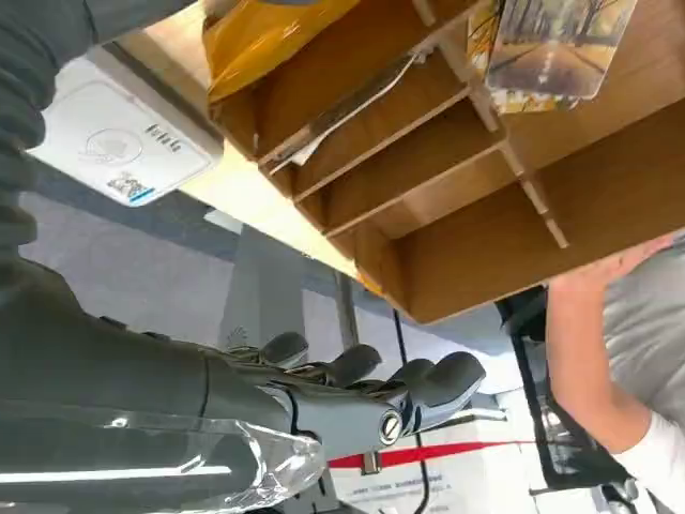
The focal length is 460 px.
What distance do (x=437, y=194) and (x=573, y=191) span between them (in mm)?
72

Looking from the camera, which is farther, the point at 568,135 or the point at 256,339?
the point at 256,339

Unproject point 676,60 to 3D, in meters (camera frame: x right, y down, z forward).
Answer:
(0.153, -0.090, 0.210)

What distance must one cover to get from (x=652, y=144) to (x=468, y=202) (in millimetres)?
96

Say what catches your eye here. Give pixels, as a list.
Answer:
- white sensor [120,150]

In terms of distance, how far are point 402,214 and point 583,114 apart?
11.1 cm

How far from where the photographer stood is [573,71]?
215 millimetres

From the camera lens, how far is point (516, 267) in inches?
9.81

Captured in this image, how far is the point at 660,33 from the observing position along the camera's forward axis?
202mm

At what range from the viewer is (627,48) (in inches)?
8.20

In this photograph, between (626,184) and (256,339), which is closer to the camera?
(626,184)

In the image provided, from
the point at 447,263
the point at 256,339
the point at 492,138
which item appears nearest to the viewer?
the point at 492,138

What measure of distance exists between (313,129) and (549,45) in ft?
0.37

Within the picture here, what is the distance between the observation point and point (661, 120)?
0.737 ft

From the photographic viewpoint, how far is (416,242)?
0.965 feet

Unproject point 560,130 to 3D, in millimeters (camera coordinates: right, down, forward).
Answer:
(113, -66, 239)

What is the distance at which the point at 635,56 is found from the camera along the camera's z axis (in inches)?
8.27

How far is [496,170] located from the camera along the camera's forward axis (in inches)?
10.22
